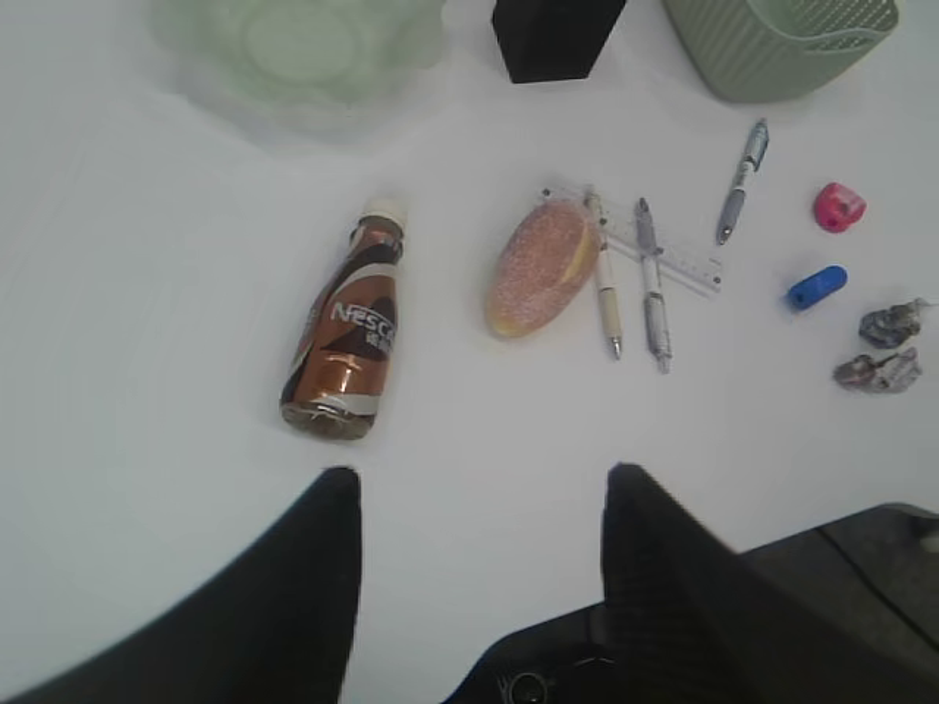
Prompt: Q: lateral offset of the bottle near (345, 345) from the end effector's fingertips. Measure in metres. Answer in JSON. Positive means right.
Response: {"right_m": -0.078}

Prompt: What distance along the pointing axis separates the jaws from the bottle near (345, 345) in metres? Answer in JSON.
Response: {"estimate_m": 0.293}

